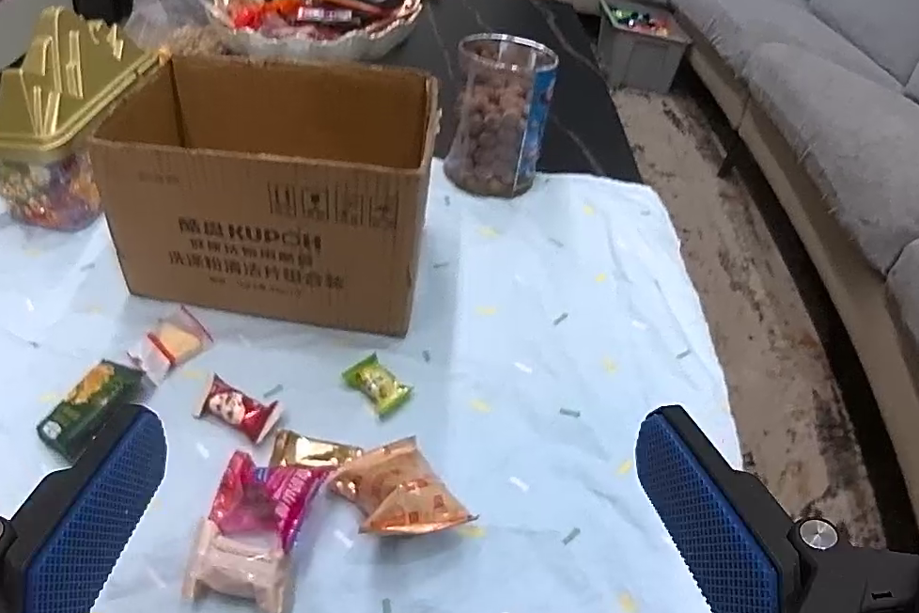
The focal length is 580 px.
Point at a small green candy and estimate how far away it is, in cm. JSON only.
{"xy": [378, 383], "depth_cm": 38.9}
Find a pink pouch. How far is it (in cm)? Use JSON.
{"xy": [257, 525], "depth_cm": 29.7}
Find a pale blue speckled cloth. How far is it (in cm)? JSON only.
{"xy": [514, 568], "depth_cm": 29.9}
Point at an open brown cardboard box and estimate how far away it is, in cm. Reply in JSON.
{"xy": [281, 218], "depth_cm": 36.8}
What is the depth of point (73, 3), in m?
1.590
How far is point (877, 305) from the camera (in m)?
0.717
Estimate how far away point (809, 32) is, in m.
1.280
